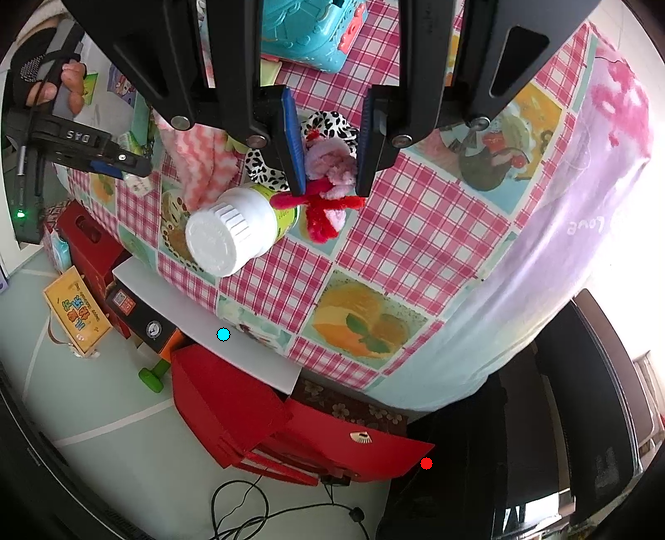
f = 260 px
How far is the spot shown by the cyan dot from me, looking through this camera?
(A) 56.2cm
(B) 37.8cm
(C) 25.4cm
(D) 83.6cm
B
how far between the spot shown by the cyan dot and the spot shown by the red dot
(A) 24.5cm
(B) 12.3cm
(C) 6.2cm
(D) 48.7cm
D
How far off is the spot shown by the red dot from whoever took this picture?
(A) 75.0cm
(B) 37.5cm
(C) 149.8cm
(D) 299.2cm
B
